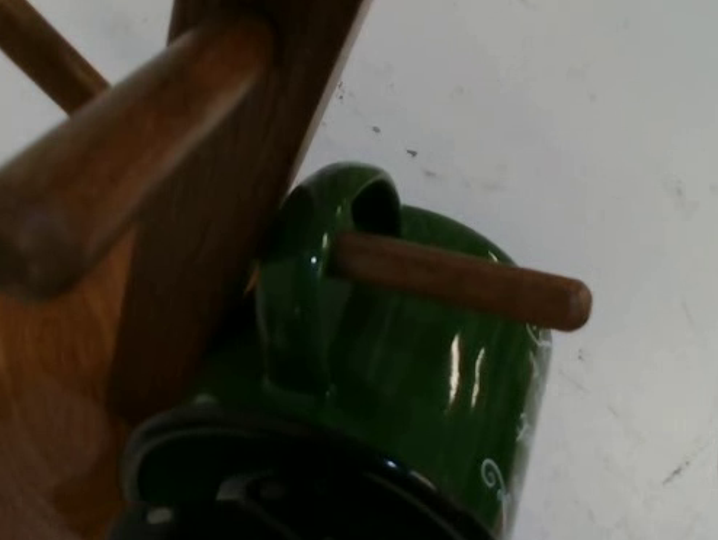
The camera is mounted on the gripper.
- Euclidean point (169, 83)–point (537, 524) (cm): 26.7
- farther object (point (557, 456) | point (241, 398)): point (557, 456)
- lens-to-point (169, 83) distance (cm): 8.5
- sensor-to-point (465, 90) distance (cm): 40.1
